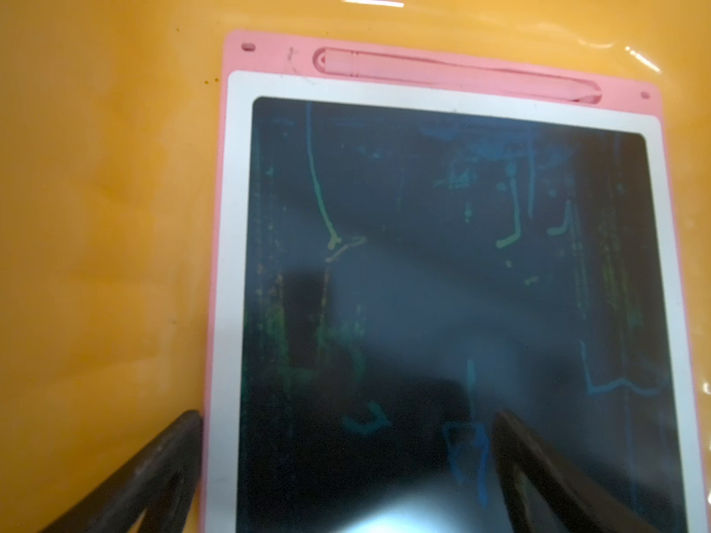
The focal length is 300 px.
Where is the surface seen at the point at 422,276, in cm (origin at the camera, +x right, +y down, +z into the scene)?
(2.3, 0.3, 10.4)

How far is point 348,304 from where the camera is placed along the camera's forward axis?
0.327 ft

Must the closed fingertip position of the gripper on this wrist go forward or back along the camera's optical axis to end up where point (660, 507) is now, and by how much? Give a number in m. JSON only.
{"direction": "forward", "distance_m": 0.018}

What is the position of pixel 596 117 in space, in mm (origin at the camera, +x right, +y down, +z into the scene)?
(101, -58, 126)

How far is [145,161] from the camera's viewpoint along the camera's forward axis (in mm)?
96

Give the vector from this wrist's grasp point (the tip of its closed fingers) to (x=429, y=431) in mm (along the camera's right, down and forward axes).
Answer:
(26, 2, 3)

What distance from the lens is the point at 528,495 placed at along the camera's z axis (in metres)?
0.084

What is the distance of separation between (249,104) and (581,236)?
13.0 cm

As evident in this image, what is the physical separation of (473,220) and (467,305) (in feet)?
0.096

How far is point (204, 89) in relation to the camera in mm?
100

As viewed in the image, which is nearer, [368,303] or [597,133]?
[368,303]

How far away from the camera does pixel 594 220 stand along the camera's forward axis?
0.393ft

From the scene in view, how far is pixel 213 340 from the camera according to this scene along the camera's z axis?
0.303 ft

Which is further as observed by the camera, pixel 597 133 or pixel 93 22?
pixel 597 133

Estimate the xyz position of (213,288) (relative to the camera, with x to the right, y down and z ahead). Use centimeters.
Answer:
(-4.5, 0.7, 9.3)

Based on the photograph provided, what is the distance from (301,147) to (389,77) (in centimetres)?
4.3

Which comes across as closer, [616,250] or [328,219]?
[328,219]

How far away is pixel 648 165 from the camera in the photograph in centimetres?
12.8

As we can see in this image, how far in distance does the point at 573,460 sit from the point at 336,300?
10.2 cm

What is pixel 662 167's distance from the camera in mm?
129

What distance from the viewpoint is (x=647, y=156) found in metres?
0.128

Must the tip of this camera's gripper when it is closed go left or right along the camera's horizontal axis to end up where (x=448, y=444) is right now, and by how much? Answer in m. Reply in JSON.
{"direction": "right", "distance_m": 0.032}

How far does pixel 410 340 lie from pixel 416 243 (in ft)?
0.103

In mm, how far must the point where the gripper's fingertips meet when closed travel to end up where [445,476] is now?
34

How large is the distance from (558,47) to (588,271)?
8.9 centimetres
